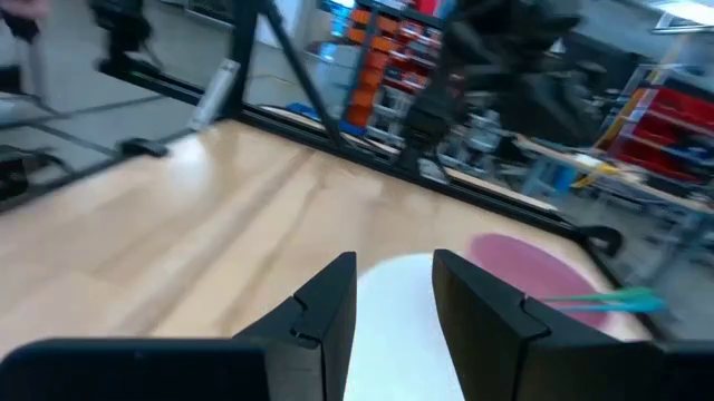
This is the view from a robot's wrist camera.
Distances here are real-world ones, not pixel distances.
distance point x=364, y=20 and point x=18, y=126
226 centimetres
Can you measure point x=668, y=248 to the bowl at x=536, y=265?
297 centimetres
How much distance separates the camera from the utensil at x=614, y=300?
35 centimetres
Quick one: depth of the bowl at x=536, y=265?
43 centimetres
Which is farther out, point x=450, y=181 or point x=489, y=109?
point x=450, y=181
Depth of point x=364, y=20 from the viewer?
248 centimetres
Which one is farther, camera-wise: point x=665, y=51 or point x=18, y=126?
point x=665, y=51
